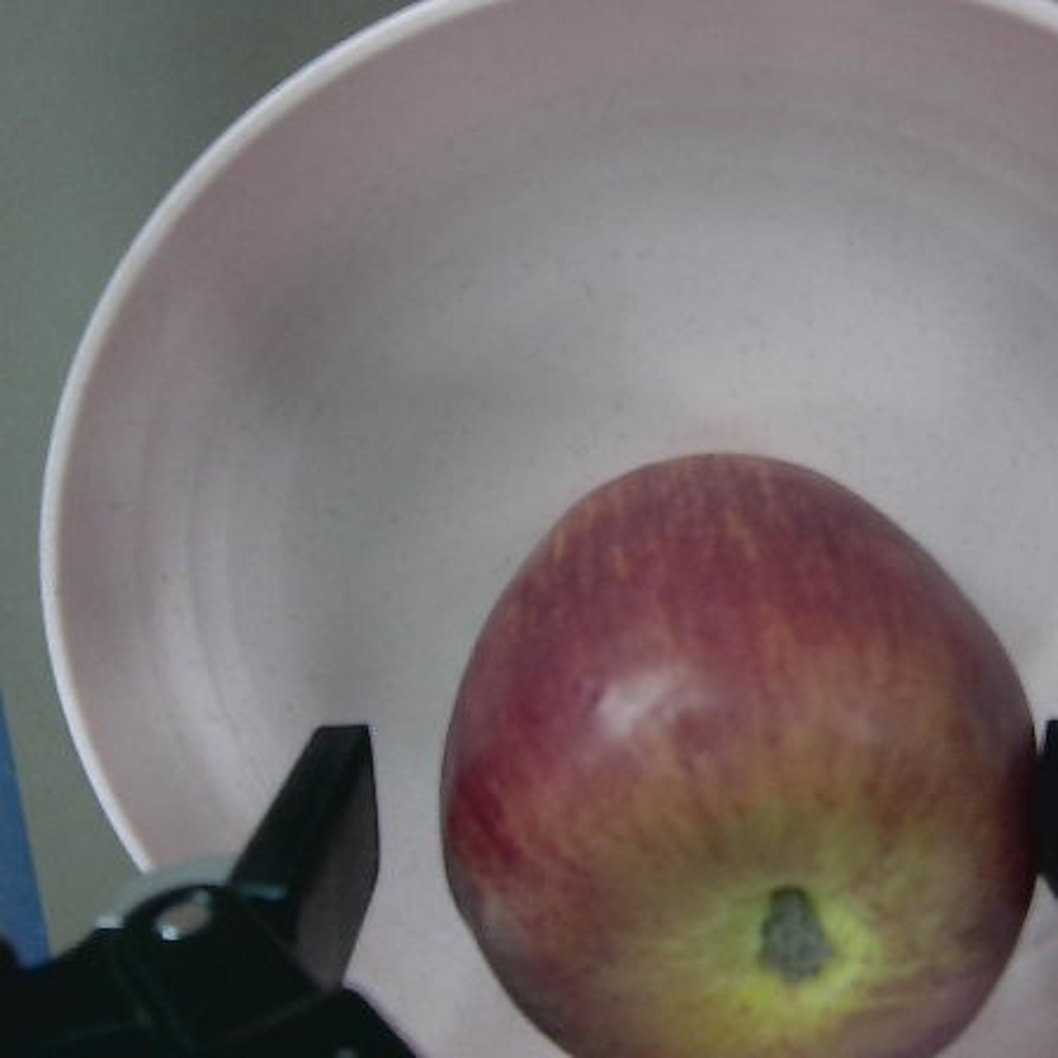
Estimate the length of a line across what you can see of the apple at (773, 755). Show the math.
Physical span ≈ 6.9 cm
Endpoints: (445, 755), (1035, 755)
Apparent span = 1035 − 445 = 590 px
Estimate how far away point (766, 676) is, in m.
0.113
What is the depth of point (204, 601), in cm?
17.6
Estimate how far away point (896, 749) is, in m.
0.113
